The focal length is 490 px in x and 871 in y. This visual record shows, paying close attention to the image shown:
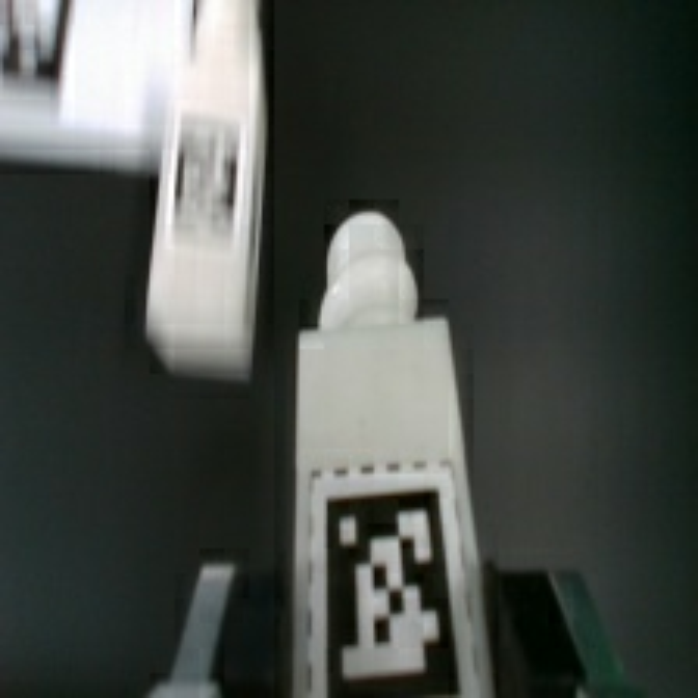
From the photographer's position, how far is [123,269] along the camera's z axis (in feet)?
0.661

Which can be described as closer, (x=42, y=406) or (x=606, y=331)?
(x=42, y=406)

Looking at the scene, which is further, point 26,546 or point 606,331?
point 606,331

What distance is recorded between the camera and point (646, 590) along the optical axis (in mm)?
193

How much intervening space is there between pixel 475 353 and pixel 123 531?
0.467 ft

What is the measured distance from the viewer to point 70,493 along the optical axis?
0.185 meters

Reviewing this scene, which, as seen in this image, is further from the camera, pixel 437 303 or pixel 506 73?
pixel 506 73

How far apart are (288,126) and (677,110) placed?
18.5 centimetres

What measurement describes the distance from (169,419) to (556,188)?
17.4 centimetres

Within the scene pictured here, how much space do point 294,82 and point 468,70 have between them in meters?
0.081

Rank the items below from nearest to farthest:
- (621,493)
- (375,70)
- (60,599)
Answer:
(60,599) → (621,493) → (375,70)

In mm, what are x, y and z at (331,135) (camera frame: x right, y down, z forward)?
(-10, -52, 218)

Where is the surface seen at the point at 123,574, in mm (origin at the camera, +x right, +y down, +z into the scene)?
(-84, 47, 180)

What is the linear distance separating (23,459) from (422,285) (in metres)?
0.160

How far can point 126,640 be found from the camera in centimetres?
17.6

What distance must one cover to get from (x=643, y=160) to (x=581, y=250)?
44 millimetres

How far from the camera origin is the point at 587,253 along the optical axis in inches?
8.53

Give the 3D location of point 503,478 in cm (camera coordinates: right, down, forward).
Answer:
(5.9, 3.0, 19.6)

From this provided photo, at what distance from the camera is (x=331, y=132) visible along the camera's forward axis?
0.219m

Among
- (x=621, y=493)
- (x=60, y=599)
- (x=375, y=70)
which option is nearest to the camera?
(x=60, y=599)

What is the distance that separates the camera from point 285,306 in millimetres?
203

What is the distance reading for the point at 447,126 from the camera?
0.224 metres

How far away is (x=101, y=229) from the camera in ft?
0.669
